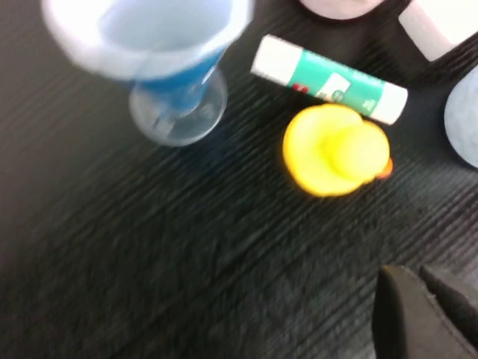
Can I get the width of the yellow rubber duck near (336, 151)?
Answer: About 5cm.
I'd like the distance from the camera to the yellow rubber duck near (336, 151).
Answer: About 22cm.
